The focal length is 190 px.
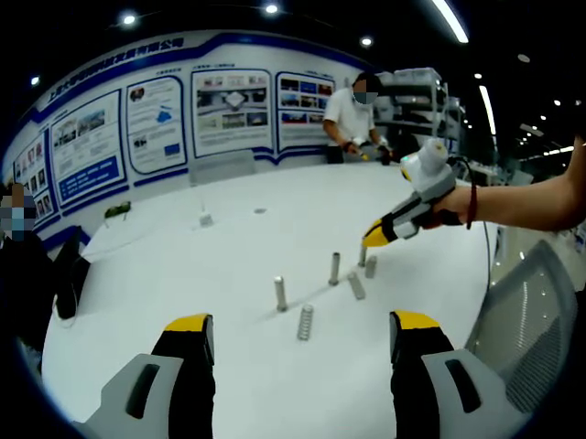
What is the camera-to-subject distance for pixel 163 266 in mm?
339

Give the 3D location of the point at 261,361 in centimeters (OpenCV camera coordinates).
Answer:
(-4.3, 16.2, 18.4)

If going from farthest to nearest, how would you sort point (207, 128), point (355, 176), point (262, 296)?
point (207, 128)
point (355, 176)
point (262, 296)

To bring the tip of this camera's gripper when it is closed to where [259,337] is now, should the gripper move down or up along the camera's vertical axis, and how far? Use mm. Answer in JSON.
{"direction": "down", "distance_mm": 87}

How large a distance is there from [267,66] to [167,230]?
2343mm

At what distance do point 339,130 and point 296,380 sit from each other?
1.649 m

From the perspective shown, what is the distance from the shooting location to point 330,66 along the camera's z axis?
2.152 meters

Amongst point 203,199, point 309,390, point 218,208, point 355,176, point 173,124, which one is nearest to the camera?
point 309,390

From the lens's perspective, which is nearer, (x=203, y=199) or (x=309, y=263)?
(x=309, y=263)

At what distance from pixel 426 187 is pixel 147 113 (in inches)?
92.65

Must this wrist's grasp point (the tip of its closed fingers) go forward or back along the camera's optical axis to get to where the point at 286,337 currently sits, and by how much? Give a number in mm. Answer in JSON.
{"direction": "forward", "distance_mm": 101}

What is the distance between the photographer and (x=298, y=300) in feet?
0.906

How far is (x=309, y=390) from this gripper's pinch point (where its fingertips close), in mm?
123

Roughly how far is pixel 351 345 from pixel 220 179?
3.715 feet

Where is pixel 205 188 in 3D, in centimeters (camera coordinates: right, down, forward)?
(-47.3, -18.2, 90.7)

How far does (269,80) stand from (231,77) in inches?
19.18

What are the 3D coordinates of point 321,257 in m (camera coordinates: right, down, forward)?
(0.047, 0.065, 0.374)

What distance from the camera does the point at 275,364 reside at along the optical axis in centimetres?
18.1

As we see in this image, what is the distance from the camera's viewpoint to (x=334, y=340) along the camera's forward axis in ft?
0.685

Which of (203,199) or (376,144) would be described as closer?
(203,199)

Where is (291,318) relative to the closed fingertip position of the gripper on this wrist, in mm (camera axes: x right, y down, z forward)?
(-12, 72, 130)

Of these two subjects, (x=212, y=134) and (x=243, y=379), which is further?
(x=212, y=134)

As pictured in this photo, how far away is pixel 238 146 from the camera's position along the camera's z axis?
2.076 meters

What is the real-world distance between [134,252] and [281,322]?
0.440 m

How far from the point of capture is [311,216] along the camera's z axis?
55.0 centimetres

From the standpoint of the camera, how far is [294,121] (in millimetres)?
2294

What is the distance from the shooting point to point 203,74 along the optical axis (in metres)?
1.463
